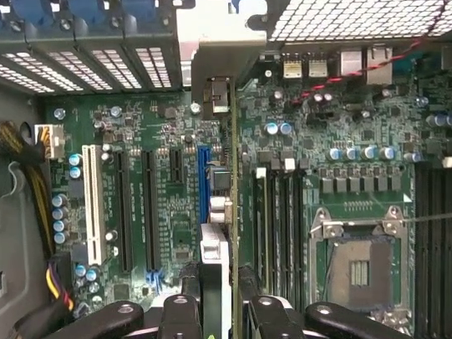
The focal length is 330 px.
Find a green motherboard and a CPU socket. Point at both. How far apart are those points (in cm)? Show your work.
Green motherboard: pixel (139, 123), depth ≈ 24.3 cm
CPU socket: pixel (358, 265), depth ≈ 24.9 cm
Difference in the image plane ≈ 19.7 cm
Depth difference = 24.9 - 24.3 = 0.6 cm
Total distance = √(difference in the image plane² + depth difference²) = √(19.7² + 0.6²) = 19.7 cm
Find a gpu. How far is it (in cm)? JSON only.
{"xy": [215, 256], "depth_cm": 13.6}
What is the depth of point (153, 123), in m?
0.243
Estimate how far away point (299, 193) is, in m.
0.243
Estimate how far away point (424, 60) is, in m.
0.237
